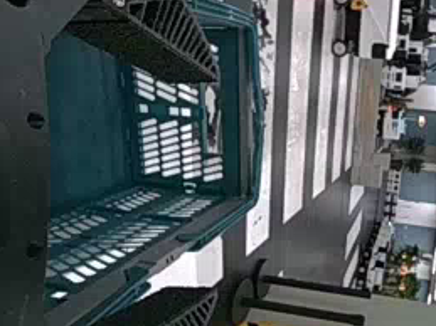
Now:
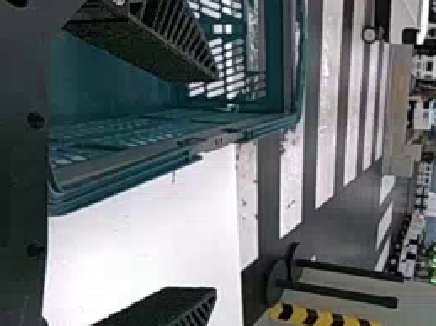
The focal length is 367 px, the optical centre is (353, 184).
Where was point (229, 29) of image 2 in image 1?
[185, 112]
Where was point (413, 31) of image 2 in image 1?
[382, 46]
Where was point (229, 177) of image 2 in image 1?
hidden
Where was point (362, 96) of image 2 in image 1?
[332, 108]
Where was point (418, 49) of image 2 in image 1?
[387, 61]
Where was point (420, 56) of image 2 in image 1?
[389, 67]
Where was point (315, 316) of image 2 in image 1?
out of view
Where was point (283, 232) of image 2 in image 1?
[250, 249]
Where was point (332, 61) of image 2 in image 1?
[301, 75]
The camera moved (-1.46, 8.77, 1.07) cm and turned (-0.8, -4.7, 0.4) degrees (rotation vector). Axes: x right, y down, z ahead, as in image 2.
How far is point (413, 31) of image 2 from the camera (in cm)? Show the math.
Match in image 1: (382, 46)
Lens distortion: small
Corrected for the turn = (382, 46) rotated by (0.8, 4.7, -0.4) degrees = (412, 38)
Disparity in y = 38 − 31 = 7 px, too small to triangulate
Depth by eye ≈ 402.7 cm
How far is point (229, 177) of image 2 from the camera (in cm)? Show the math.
Match in image 1: hidden, so can't triangulate
Depth by eye ≈ 57.0 cm
